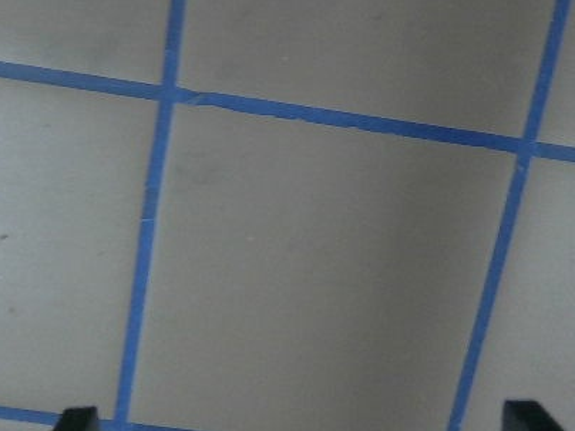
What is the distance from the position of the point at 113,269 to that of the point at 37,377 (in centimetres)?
9.8

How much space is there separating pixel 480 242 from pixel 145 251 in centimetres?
22.6

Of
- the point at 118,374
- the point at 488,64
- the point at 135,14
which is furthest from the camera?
the point at 118,374

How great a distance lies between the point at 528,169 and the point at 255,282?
196mm

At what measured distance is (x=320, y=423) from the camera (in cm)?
48.7

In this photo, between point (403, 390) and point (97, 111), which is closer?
point (97, 111)

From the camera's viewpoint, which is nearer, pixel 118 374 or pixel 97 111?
pixel 97 111

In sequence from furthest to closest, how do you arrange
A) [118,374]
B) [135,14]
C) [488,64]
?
[118,374] → [488,64] → [135,14]

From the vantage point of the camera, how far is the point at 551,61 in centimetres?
42.7

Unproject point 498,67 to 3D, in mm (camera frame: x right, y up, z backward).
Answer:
(134, 94, -425)

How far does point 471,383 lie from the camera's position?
0.49 meters

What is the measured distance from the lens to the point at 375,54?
0.42 metres

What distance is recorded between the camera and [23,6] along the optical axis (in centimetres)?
39.0

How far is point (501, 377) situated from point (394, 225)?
0.463 feet

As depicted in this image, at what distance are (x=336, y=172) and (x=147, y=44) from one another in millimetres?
146

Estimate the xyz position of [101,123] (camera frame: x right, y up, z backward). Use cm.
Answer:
(-11.9, 5.9, -41.4)

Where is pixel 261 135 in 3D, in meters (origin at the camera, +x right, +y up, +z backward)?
(-0.017, 0.052, -0.425)

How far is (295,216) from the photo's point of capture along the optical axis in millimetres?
442

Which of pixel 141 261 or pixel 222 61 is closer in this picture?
pixel 222 61

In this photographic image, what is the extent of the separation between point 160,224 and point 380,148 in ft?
0.50

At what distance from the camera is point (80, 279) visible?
0.44 metres

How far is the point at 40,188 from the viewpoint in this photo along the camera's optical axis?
0.42 metres

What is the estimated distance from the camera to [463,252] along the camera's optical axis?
1.505ft
